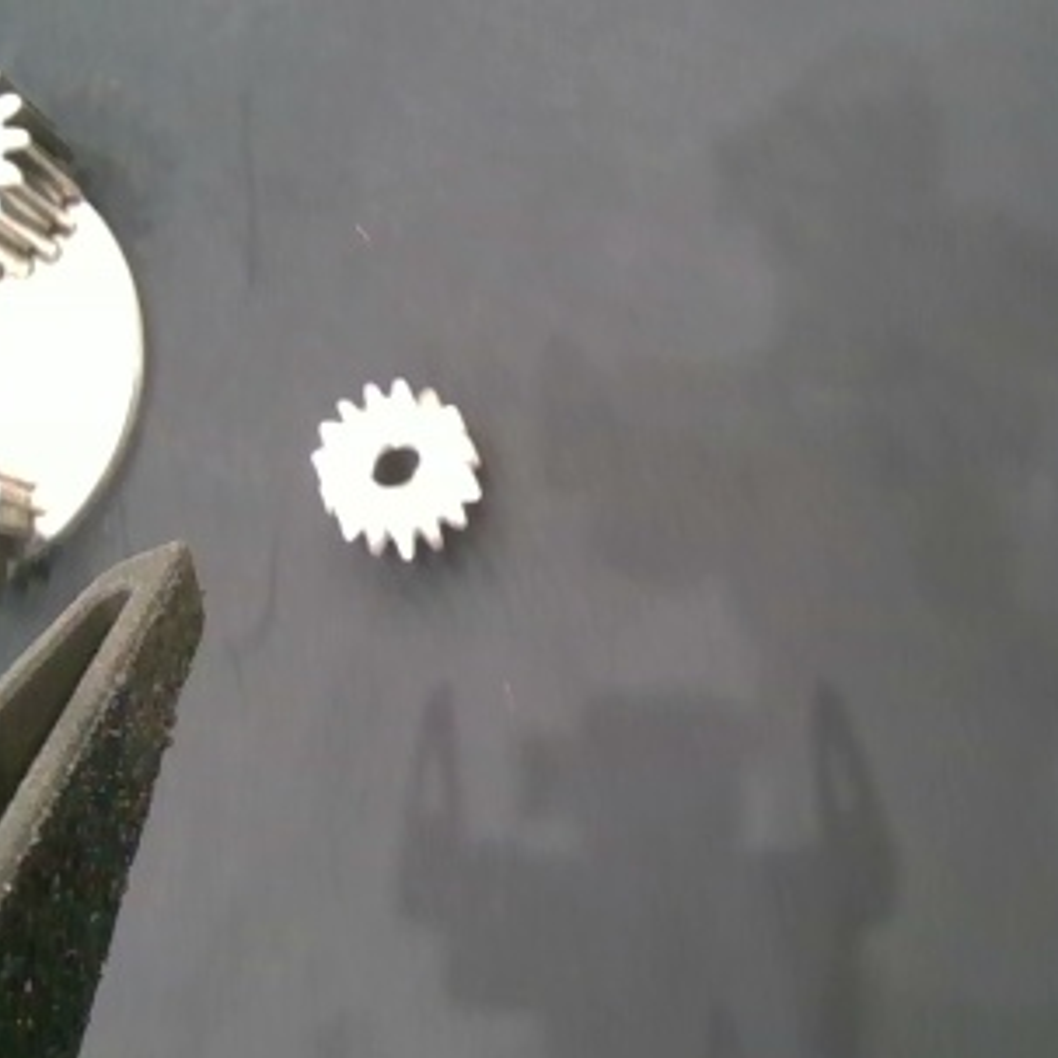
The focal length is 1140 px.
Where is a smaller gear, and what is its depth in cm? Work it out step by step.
Pixel: (396, 459)
Edges: (363, 397), (433, 549)
Span in pixels = sqrt((433 - 363)**2 + (549 - 397)**2) = 167 px
True span ~ 4.4 cm
Depth = focal length * true span / span in pixels = 1140 * 4.4 / 167 = 30.0 cm
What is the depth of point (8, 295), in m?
0.325
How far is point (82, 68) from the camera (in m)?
0.335
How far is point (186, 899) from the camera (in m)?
0.319
